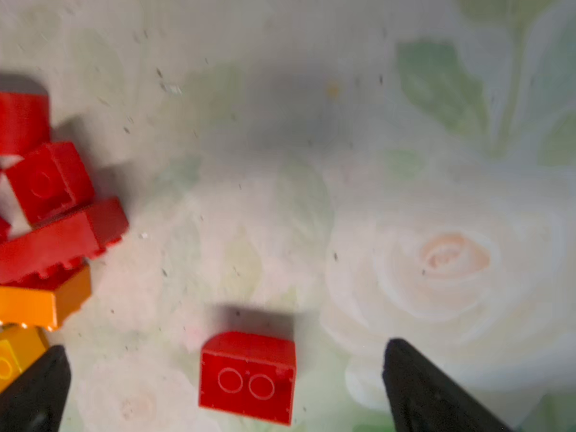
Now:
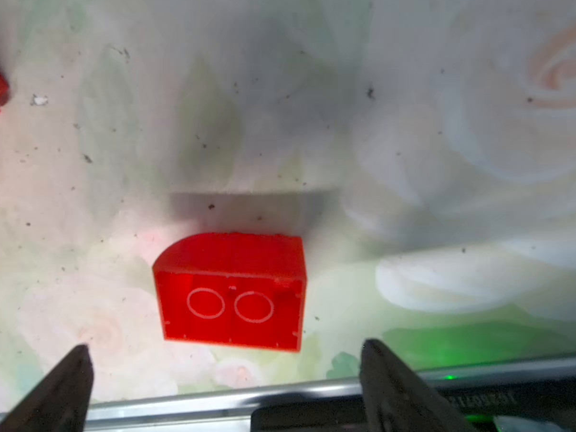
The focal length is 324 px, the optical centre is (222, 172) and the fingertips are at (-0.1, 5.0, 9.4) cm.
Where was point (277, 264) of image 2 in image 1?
[278, 356]
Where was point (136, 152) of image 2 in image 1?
[196, 273]
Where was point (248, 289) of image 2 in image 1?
[259, 372]
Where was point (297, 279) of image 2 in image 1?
[290, 368]
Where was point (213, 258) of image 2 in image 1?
[238, 347]
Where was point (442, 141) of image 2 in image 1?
[378, 288]
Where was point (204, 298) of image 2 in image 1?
[229, 377]
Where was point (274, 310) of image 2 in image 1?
[274, 390]
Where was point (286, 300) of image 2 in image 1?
[283, 385]
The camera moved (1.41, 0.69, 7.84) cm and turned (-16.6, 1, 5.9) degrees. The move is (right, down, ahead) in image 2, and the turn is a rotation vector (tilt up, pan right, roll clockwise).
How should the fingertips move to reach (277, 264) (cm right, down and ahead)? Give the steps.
In image 1: (278, 356)
Lens distortion: small, but non-square pixels can throw off triangulation
Estimated depth ≈ 10.1 cm
Right of the camera ≈ 1.7 cm
Down from the camera ≈ 2.7 cm
From the fingertips = (right, down, depth) - fingertips = (1.7, 2.7, 10.1) - (-0.1, 5.0, 9.4) = (1.8, -2.3, 0.7) cm
Is that point where the fingertips would close? no
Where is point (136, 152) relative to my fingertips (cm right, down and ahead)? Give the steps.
In image 1: (196, 273)
Lens distortion: small
Without the rotation = (196, 273) rotated by (16.6, -1, -5.9) degrees = (197, 179)
Shift in x = 197 - 136 = 61 px
Pixels from centre = 197 - 222 = -25 px
Depth = (focal length × move right - pixels from centre × move ahead) / shift = (324 × 1.41 - (-25) × 7.84) / 61 = (456.84 - (-196)) / 61 = 652.84 / 61 = 10.7 cm
Right of the camera = (x - centre x) × depth / focal length = (136 - 222) × 10.7 / 324 = -2.8 cm
Down from the camera = (y - centre y) × depth / focal length = (152 - 172) × 10.7 / 324 = -0.7 cm
From the fingertips = (right, down, depth) - fingertips = (-2.8, -0.7, 10.7) - (-0.1, 5.0, 9.4) = (-2.7, -5.7, 1.3) cm
Is that point where the fingertips would close? no
